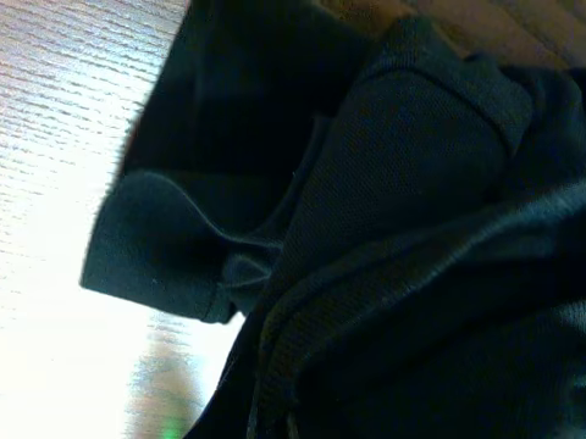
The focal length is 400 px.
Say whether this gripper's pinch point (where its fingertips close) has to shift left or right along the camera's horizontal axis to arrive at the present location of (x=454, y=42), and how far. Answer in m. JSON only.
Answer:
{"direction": "right", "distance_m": 0.071}

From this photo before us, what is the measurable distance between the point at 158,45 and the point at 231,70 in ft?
0.090

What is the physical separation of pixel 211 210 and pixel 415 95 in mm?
82

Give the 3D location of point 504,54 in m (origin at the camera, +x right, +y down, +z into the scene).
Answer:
(0.086, -0.067, 0.166)

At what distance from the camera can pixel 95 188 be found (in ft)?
0.547

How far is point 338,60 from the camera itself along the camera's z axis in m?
0.149

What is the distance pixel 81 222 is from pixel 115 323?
0.230 feet

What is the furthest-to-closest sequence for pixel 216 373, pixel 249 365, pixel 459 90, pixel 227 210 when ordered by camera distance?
pixel 216 373 > pixel 227 210 > pixel 459 90 > pixel 249 365

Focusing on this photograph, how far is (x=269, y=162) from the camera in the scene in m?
0.166

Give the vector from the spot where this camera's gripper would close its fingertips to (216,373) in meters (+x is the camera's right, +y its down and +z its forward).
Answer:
(-0.043, 0.068, 0.162)

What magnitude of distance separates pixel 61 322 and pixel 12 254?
0.050 meters

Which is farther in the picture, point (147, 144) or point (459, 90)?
point (147, 144)

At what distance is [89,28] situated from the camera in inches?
5.21

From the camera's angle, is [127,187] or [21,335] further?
[21,335]

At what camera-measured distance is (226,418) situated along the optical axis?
2.42 inches

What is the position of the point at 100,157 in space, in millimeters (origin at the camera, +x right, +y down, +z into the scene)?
(-80, -26, 159)

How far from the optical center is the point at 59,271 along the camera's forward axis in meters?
0.188

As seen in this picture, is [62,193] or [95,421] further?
[95,421]

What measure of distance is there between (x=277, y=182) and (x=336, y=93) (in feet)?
0.137

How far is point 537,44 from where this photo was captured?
0.547ft

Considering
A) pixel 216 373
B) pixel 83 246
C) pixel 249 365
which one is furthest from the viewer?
pixel 216 373

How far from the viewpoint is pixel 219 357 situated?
0.247 metres

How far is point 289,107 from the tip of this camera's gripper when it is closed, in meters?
0.099

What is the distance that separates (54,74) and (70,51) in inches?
0.43

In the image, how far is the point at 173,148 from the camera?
0.161 metres

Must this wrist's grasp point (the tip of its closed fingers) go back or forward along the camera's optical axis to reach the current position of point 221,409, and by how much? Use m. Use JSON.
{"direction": "back", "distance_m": 0.031}

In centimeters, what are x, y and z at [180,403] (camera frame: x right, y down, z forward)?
(-7.9, 12.8, 26.9)
